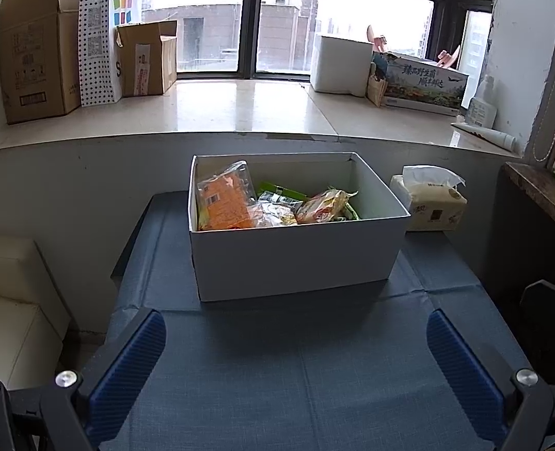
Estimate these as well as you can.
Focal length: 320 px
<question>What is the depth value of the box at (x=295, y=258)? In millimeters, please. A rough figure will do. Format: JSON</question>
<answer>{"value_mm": 397}</answer>
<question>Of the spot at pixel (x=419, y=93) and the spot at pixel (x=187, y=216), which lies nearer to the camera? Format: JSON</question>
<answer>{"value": "spot at pixel (x=187, y=216)"}</answer>
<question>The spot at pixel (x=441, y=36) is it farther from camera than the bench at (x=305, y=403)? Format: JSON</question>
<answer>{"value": true}</answer>
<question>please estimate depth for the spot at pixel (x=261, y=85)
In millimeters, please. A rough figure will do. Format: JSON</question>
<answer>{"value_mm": 922}</answer>
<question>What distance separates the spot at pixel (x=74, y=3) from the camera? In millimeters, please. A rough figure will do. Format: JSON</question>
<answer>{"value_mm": 539}</answer>
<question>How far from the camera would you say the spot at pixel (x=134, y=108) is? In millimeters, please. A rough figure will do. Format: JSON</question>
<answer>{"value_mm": 687}</answer>
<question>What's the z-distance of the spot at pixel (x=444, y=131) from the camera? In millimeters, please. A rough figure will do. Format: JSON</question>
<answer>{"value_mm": 731}</answer>
